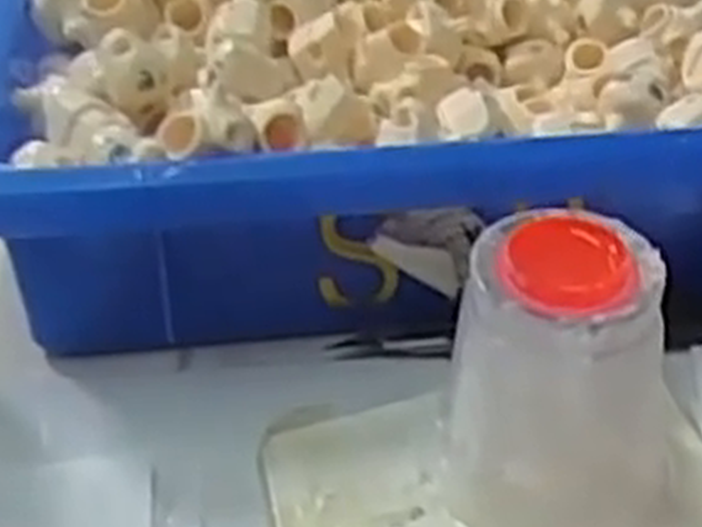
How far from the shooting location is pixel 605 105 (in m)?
0.351

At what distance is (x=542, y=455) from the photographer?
0.948ft

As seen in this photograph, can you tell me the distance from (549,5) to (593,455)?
176mm

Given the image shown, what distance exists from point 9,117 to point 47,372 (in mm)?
71

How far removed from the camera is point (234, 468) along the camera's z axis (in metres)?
0.320

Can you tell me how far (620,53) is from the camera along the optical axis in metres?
0.381

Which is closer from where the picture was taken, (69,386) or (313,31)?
(69,386)

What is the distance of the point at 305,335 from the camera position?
1.171 ft

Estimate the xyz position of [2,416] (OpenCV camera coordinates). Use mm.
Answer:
(-85, 37, 335)

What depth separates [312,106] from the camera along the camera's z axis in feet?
1.138

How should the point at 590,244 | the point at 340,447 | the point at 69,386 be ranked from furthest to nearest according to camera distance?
the point at 69,386, the point at 340,447, the point at 590,244

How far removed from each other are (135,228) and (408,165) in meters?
0.066

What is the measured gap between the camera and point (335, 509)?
0.297m

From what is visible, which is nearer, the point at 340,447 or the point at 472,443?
the point at 472,443

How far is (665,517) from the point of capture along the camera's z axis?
290 millimetres

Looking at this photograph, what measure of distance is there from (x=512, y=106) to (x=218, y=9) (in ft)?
0.304

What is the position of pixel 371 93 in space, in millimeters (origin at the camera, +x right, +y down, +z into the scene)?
(6, -49, 376)

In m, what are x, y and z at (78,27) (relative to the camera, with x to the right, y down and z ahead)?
(-0.078, -0.068, 0.385)

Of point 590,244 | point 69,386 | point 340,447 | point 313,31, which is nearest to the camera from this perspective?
point 590,244

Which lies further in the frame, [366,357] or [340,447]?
[366,357]

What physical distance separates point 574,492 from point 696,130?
10.0 cm

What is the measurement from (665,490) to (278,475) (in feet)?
0.290

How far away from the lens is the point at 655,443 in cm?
30.6
